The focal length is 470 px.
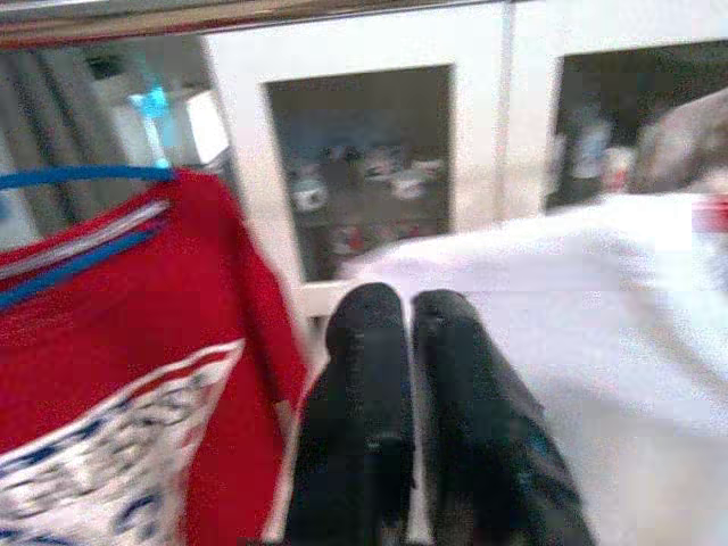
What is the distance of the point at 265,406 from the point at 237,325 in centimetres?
10.1

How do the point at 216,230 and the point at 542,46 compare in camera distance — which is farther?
the point at 542,46

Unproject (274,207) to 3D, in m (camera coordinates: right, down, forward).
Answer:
(-0.144, -0.103, 0.726)

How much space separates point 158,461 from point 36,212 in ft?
2.688

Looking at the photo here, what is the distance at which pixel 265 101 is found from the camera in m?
0.599

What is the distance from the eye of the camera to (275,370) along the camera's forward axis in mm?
454

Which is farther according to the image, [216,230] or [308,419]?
[216,230]

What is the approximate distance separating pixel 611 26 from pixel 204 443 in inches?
24.64

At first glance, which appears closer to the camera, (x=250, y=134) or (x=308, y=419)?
(x=308, y=419)

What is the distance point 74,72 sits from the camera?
0.841 meters

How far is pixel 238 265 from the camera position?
0.400 meters

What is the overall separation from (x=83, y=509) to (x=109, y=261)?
0.182m

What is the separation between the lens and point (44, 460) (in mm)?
310

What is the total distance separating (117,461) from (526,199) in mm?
578

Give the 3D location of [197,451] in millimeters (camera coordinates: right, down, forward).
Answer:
(-151, 158, 410)

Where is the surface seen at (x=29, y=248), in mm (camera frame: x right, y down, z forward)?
(-201, -15, 273)

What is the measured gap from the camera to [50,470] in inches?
12.38

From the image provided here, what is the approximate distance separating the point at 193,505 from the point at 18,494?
5.93 inches

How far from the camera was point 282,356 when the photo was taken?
44.8 cm

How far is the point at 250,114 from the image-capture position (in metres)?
0.607

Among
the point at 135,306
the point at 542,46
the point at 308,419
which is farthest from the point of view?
the point at 542,46

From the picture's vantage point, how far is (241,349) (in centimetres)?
42.0

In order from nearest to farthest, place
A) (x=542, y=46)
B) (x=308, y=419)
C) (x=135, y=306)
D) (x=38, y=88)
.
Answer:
(x=308, y=419) < (x=135, y=306) < (x=542, y=46) < (x=38, y=88)
